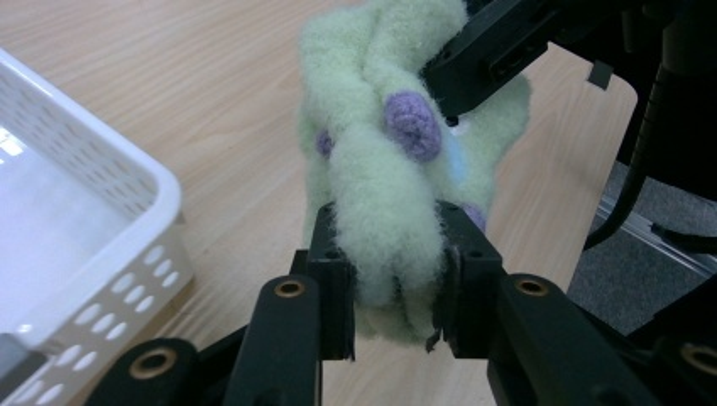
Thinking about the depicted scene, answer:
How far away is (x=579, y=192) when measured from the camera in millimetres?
289

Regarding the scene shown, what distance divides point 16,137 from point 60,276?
0.109 metres

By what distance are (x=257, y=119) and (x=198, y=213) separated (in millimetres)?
88

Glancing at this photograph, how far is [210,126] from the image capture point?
26.1 centimetres

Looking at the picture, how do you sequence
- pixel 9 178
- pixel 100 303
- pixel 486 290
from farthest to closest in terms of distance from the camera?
pixel 9 178 → pixel 100 303 → pixel 486 290

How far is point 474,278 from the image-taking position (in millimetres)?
69

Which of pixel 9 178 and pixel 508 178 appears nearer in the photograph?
pixel 9 178

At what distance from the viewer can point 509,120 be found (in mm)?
131

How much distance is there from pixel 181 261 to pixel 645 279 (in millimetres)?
1226

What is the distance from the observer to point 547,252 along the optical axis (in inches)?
9.93

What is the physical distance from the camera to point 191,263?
20.5 cm

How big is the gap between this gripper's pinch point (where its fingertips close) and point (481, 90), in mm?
53

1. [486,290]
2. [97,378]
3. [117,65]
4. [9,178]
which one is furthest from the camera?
[117,65]

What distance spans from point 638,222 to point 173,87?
132.6 cm

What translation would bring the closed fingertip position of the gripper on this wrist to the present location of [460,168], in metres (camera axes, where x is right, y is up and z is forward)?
(0.023, 0.019, 0.005)

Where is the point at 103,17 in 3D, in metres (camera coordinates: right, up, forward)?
(-0.213, 0.155, 0.304)

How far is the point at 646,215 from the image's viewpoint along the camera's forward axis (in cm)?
114.1

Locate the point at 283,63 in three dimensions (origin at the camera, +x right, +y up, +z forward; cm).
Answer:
(-6.4, 11.9, 31.1)

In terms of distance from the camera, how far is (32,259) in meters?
0.190

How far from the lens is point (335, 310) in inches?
2.88

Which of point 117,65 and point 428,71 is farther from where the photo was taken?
point 117,65

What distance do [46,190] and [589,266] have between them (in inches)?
45.40

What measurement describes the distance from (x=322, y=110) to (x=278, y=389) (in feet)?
0.260

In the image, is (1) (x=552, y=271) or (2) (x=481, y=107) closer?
(2) (x=481, y=107)

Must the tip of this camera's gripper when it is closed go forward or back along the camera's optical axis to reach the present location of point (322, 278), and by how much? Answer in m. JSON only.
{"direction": "back", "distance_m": 0.042}

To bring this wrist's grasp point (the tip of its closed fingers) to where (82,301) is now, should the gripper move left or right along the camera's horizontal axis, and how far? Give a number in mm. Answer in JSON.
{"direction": "left", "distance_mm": 94}

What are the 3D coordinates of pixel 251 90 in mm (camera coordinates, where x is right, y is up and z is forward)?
(-84, 88, 287)
